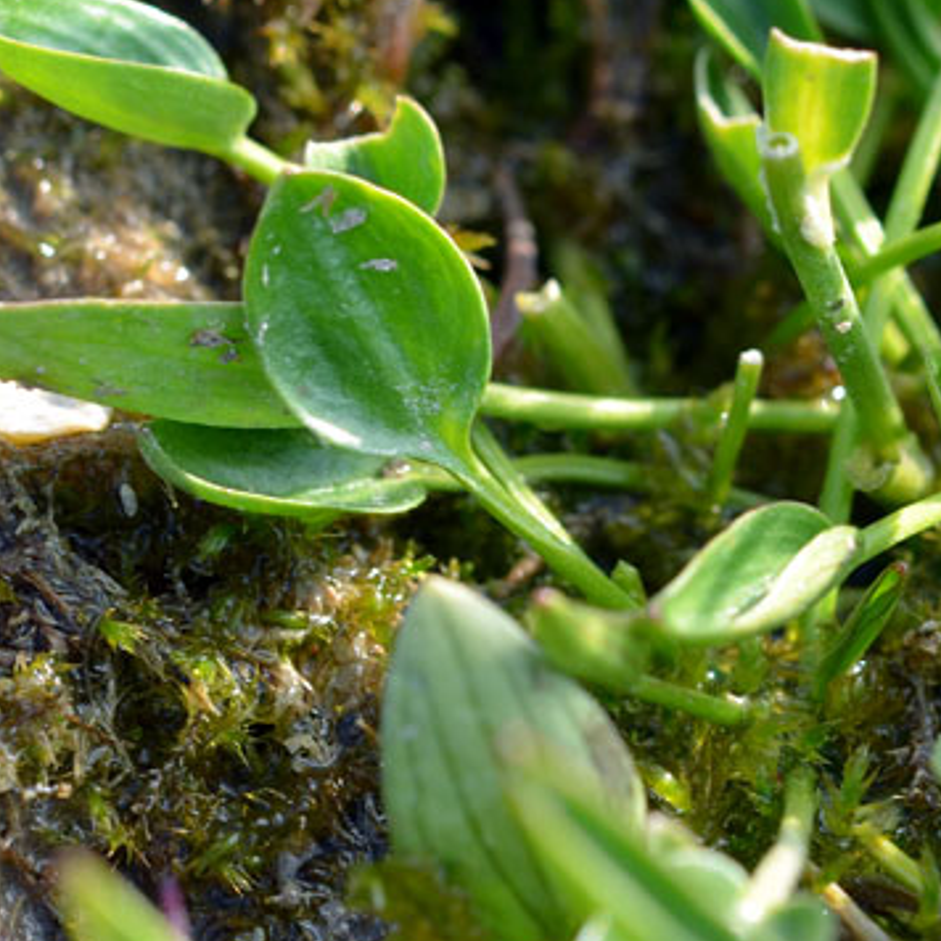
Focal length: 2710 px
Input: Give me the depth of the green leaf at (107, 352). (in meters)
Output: around 0.112 meters
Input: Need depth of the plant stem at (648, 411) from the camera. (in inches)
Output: around 4.8 inches
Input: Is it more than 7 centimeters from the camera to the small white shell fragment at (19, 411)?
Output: yes
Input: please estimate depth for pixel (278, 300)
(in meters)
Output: around 0.112 meters
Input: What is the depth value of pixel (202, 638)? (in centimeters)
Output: around 11.7 centimeters
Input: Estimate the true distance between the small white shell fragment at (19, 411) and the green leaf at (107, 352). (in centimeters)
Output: around 0.9 centimeters
